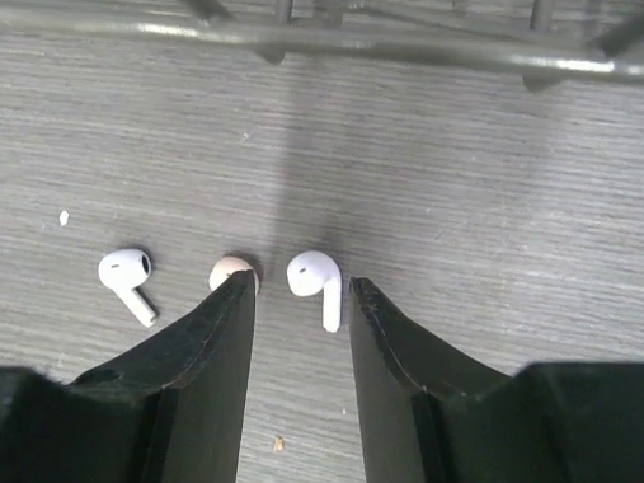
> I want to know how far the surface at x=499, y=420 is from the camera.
Roughly 4.3 centimetres from the viewpoint.
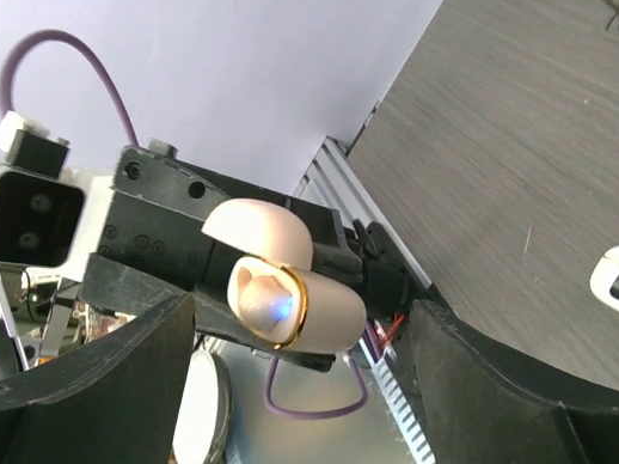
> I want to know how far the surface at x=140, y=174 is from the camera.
Roughly 20.5 centimetres from the viewpoint.
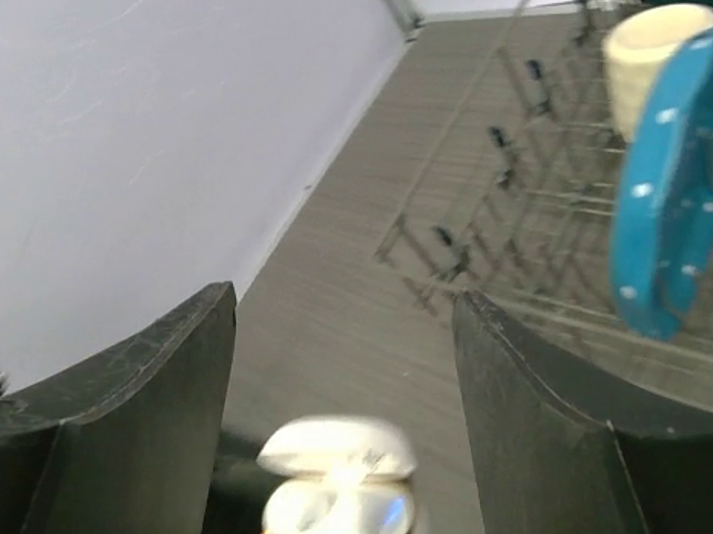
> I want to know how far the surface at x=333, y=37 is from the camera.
Roughly 82.9 centimetres from the viewpoint.
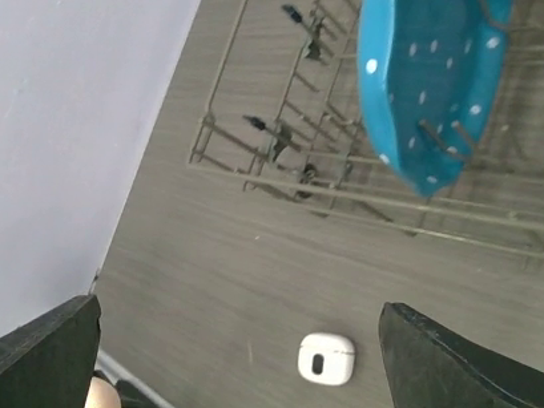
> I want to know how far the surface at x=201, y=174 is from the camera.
Roughly 66.2 centimetres from the viewpoint.
